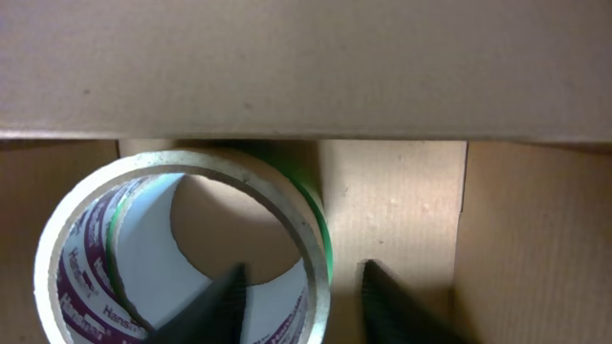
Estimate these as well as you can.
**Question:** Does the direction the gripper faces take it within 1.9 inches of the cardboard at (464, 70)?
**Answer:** Nope

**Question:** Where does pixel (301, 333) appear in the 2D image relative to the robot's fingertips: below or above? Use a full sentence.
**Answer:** Pixel (301, 333) appears below the robot's fingertips in the 2D image.

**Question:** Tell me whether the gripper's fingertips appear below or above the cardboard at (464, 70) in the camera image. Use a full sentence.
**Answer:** In the camera image, the gripper's fingertips are below the cardboard at (464, 70).

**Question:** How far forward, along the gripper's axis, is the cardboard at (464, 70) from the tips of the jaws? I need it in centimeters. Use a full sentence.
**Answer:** For the fingertips to be even with the cardboard at (464, 70), the arm must advance 0.5 centimeters.

